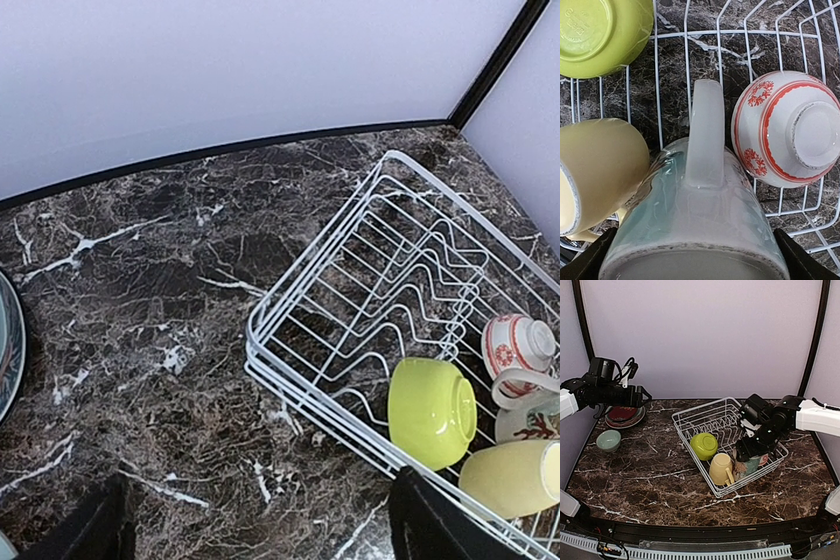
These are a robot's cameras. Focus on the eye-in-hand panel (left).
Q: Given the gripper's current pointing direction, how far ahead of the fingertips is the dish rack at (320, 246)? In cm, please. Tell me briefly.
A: Something like 39.6 cm.
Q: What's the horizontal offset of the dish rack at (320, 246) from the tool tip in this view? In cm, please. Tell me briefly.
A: 7.6 cm to the right or so.
